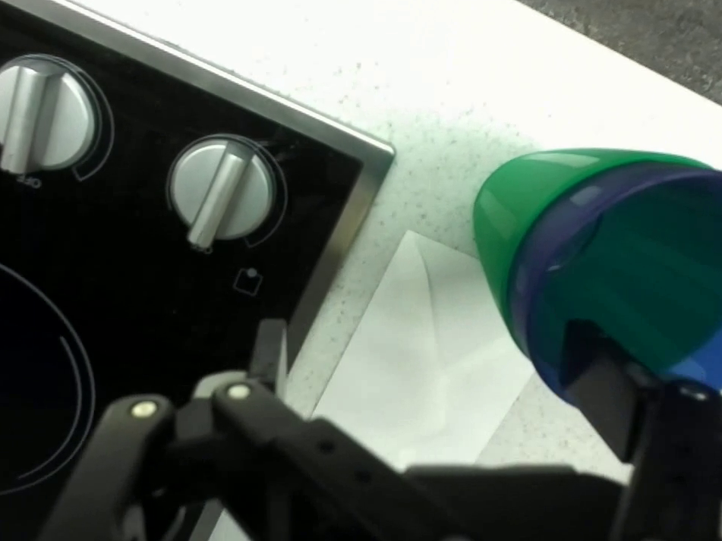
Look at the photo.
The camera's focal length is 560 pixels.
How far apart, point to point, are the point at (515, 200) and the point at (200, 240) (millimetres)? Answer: Around 117 mm.
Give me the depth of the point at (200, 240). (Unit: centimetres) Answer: About 21.5 cm from the camera.
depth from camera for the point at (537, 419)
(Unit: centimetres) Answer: 29.4 cm from the camera.
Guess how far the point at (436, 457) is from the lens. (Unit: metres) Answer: 0.296 m, roughly.
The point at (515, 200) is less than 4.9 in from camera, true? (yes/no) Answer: No.
